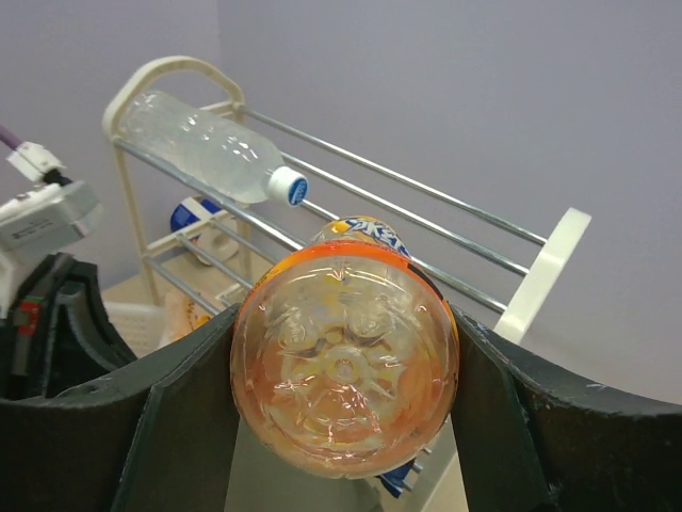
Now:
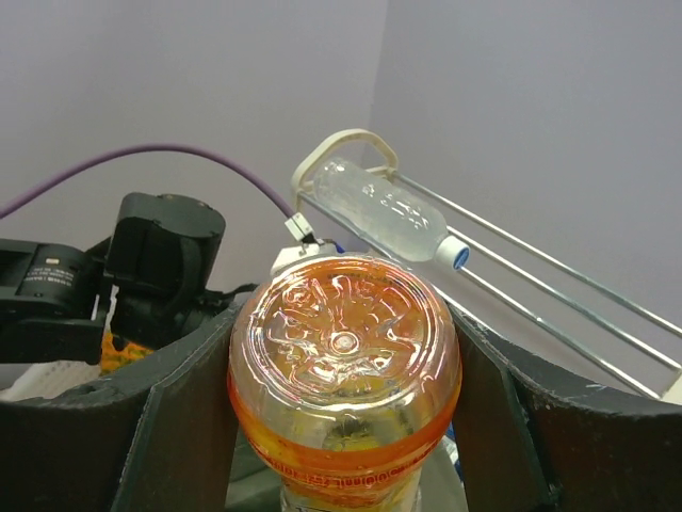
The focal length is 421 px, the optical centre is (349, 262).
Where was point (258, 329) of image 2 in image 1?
moved
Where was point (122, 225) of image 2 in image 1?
moved
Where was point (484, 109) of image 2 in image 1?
[330, 25]
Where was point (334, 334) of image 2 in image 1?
moved
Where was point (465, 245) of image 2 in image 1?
[301, 176]
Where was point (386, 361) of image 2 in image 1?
moved
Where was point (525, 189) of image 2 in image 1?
[384, 111]
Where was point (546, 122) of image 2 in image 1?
[393, 32]
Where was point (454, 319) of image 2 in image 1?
on the gripper
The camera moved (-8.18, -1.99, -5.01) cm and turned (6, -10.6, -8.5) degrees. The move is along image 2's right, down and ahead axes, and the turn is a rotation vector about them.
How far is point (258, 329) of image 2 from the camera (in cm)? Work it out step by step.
Same point in image 1: it moved, so can't triangulate
Depth by eye: about 11.3 cm
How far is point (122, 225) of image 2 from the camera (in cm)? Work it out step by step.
Same point in image 1: it moved, so can't triangulate
Depth by eye: about 26.8 cm
